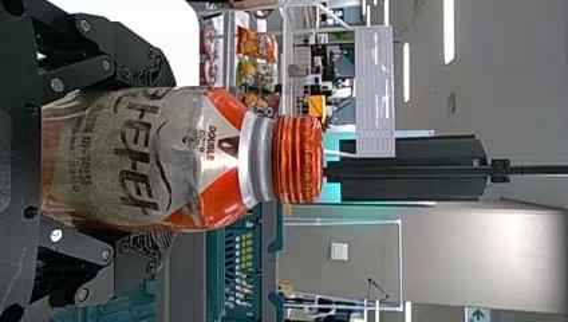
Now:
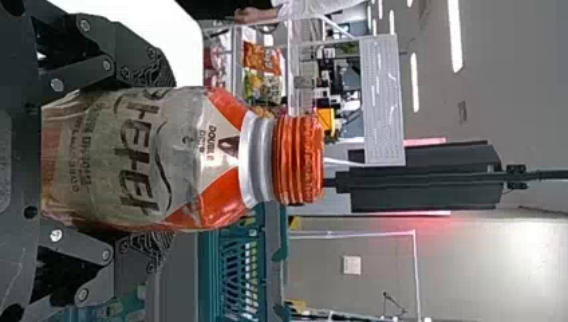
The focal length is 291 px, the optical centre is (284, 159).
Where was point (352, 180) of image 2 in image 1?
[343, 170]
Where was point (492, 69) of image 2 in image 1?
[482, 62]
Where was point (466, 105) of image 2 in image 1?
[456, 97]
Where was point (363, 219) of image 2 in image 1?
[352, 207]
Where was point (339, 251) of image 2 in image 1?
[328, 238]
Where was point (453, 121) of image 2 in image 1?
[443, 113]
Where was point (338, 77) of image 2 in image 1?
[330, 63]
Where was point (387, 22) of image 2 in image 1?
[382, 10]
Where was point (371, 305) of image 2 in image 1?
[356, 288]
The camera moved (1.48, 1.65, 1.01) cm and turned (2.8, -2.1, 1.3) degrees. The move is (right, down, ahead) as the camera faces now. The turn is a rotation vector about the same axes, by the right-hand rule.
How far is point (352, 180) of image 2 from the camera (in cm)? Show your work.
In image 1: (343, 170)
Lens distortion: small
Corrected for the turn = (343, 170) rotated by (-2.8, 2.1, -1.3) degrees = (355, 183)
Disparity in x = 355 - 352 = 3 px, too small to triangulate
Depth: about 143.8 cm
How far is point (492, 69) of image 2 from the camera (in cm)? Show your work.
In image 1: (482, 62)
Lens distortion: small
Corrected for the turn = (482, 62) rotated by (-2.8, 2.1, -1.3) degrees = (493, 71)
Disparity in y = 71 - 69 = 2 px, too small to triangulate
Depth: about 308.5 cm
